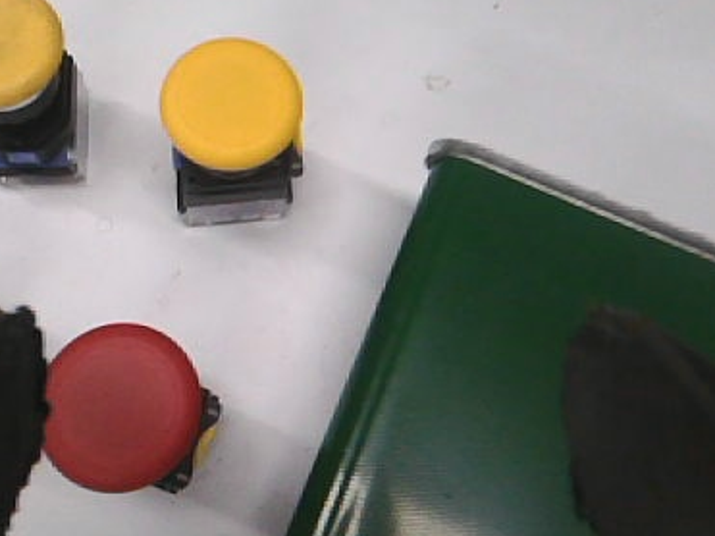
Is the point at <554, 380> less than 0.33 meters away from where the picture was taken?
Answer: Yep.
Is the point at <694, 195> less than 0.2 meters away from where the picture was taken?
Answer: Nope.
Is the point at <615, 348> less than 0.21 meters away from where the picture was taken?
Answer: Yep.
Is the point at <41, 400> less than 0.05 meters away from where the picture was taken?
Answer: Nope.
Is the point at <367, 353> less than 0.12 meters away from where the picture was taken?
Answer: Nope.
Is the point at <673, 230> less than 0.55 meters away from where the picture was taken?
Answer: Yep.
